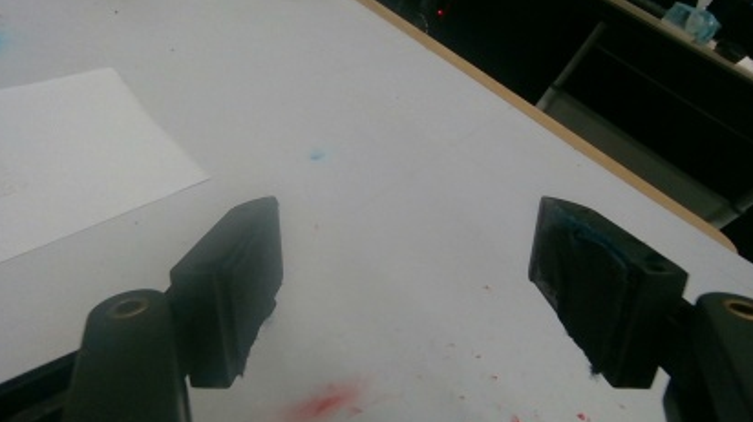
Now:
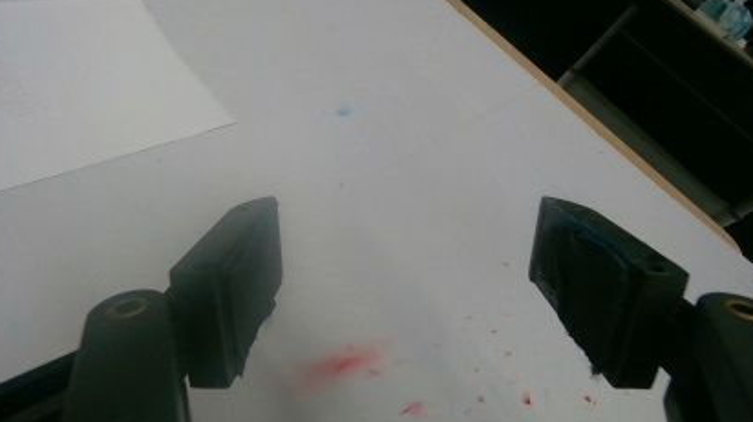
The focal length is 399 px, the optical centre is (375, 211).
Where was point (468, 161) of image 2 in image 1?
[444, 190]
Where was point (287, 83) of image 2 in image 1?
[260, 135]
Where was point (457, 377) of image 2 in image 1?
[442, 406]
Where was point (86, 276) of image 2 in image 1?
[66, 343]
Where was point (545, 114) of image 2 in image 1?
[519, 135]
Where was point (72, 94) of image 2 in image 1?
[52, 169]
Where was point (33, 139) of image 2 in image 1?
[15, 216]
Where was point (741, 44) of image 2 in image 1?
[711, 46]
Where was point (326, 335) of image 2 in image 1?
[305, 377]
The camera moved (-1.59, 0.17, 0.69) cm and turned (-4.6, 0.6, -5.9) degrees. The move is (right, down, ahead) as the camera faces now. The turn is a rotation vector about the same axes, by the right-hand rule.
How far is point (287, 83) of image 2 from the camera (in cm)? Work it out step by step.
Same point in image 1: (260, 135)
Lens distortion: small
Without the rotation = (260, 135) rotated by (4.6, -0.6, 5.9) degrees = (263, 89)
Shift in x = 263 - 287 = -24 px
Pixels from centre = 263 - 375 = -112 px
Depth = (focal length · move right - pixels from centre · move ahead) / shift = (399 · (-1.59) - (-112) · 0.69) / (-24) = (-634.41 - (-77.28)) / (-24) = -557.13 / (-24) = 23.2 cm
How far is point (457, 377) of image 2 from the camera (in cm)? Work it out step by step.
Same point in image 1: (442, 406)
Lens distortion: small
Without the rotation = (442, 406) rotated by (4.6, -0.6, 5.9) degrees = (417, 373)
Shift in x = 417 - 457 = -40 px
Pixels from centre = 417 - 375 = 42 px
Depth = (focal length · move right - pixels from centre · move ahead) / shift = (399 · (-1.59) - 42 · 0.69) / (-40) = (-634.41 - 28.98) / (-40) = -663.39 / (-40) = 16.6 cm
